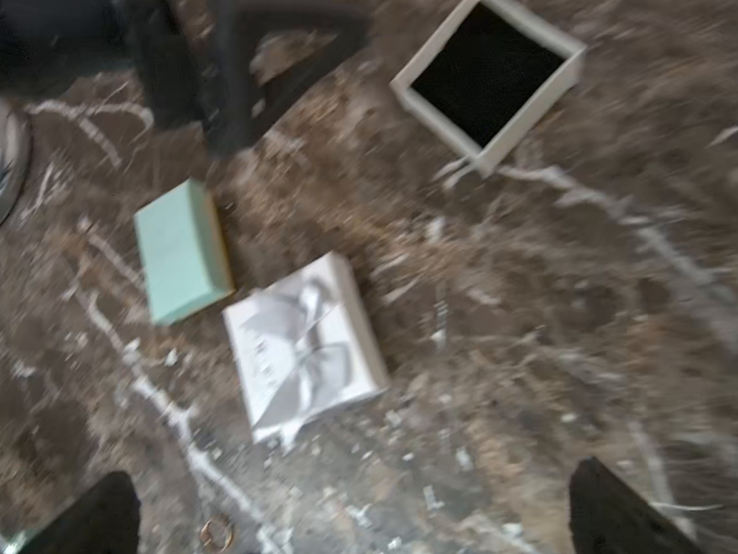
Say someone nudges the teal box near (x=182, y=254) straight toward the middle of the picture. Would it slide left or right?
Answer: Right.
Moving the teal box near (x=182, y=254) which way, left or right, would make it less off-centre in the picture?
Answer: Right.
